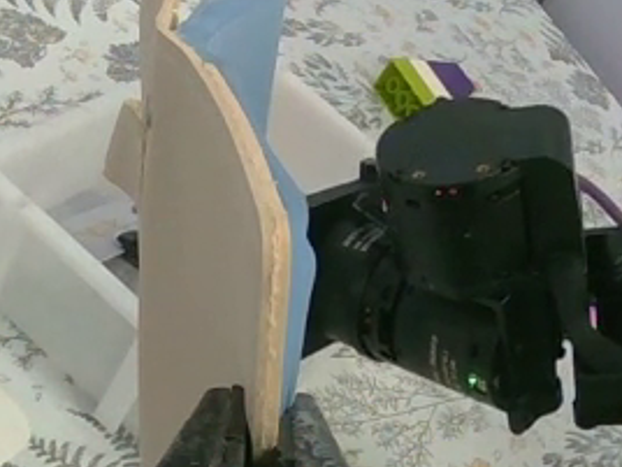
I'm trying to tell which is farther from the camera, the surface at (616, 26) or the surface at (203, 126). The surface at (616, 26) is further.
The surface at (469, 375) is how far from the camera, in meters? It's roughly 0.390 m from the lens.
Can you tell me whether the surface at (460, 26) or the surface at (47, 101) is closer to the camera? The surface at (47, 101) is closest.
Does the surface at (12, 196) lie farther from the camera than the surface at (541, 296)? Yes.
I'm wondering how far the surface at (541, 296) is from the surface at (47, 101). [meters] I get 0.374 m.
